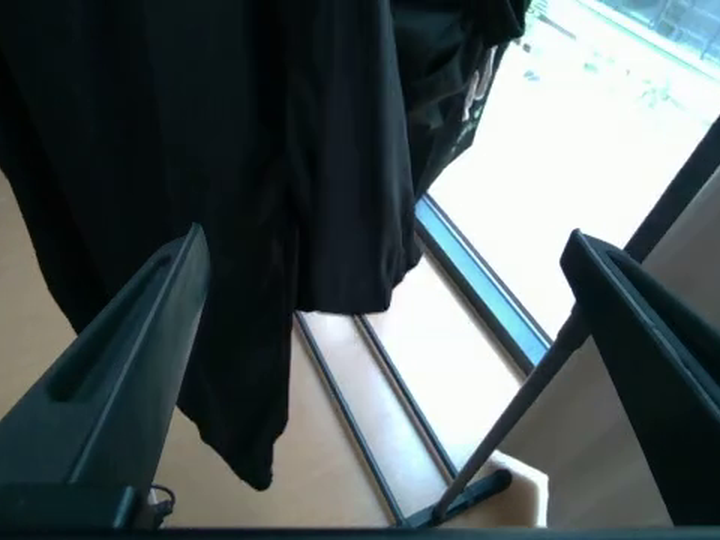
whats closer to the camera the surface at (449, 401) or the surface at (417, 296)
The surface at (449, 401), by the look of it.

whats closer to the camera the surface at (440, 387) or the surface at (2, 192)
The surface at (440, 387), by the look of it.

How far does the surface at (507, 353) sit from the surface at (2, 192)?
Approximately 1.7 metres.

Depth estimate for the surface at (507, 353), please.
Looks like 1.4 metres.

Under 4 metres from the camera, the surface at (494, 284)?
Yes.

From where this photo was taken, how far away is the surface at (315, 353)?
About 1.3 metres from the camera.

